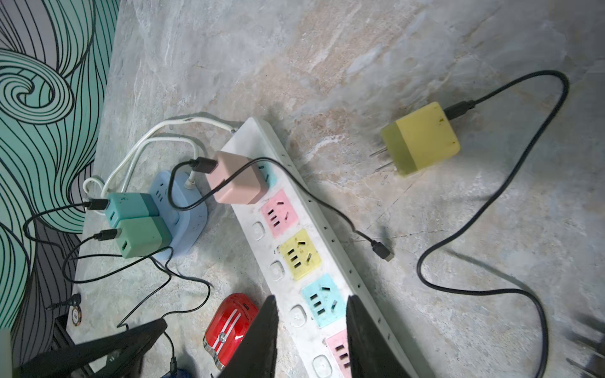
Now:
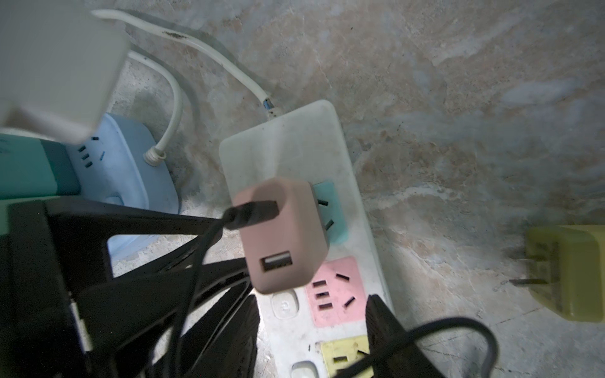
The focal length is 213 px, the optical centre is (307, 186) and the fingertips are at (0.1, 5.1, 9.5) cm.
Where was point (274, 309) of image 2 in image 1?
[252, 236]
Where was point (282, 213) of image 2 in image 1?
[219, 164]
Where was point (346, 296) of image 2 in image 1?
[284, 213]
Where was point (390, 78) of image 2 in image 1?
[290, 90]
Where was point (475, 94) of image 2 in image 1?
[333, 77]
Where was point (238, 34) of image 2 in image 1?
[217, 105]
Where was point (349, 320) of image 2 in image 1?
[289, 225]
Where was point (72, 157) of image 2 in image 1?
[154, 199]
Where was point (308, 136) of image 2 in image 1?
[248, 136]
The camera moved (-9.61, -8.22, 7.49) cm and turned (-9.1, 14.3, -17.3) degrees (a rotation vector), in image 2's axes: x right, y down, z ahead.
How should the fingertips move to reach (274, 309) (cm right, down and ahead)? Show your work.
Same point in image 1: (252, 236)
Lens distortion: small
Corrected for the turn = (252, 236) rotated by (9.1, -14.3, 17.3) degrees = (184, 177)
Disparity in y = 177 - 309 = -132 px
Pixels from centre = 177 - 186 = -9 px
Depth = (focal length * move down - pixels from centre * move ahead) / disparity = (213 * (-8.22) - (-9) * 7.49) / (-132) = (-1750.86 - (-67.41)) / (-132) = -1683.45 / (-132) = 12.8 cm
Right of the camera ≈ -2.0 cm
Down from the camera ≈ 7.0 cm
From the fingertips = (right, down, depth) - fingertips = (-2.0, 7.0, 12.8) - (0.1, 5.1, 9.5) = (-2.1, 1.9, 3.3) cm
Between the fingers? no
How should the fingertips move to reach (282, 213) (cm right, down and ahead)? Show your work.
Same point in image 1: (219, 164)
Lens distortion: small
Corrected for the turn = (219, 164) rotated by (9.1, -14.3, 17.3) degrees = (162, 84)
Disparity in y = 84 - 213 = -129 px
Pixels from centre = 84 - 186 = -102 px
Depth = (focal length * move down - pixels from centre * move ahead) / disparity = (213 * (-8.22) - (-102) * 7.49) / (-129) = (-1750.86 - (-763.98)) / (-129) = -986.88 / (-129) = 7.7 cm
Right of the camera = (x - centre x) * depth / focal length = (282 - 307) * 7.7 / 213 = -0.9 cm
Down from the camera = (y - centre y) * depth / focal length = (213 - 186) * 7.7 / 213 = 1.0 cm
From the fingertips = (right, down, depth) - fingertips = (-0.9, 1.0, 7.7) - (0.1, 5.1, 9.5) = (-1.0, -4.1, -1.8) cm
Between the fingers? no
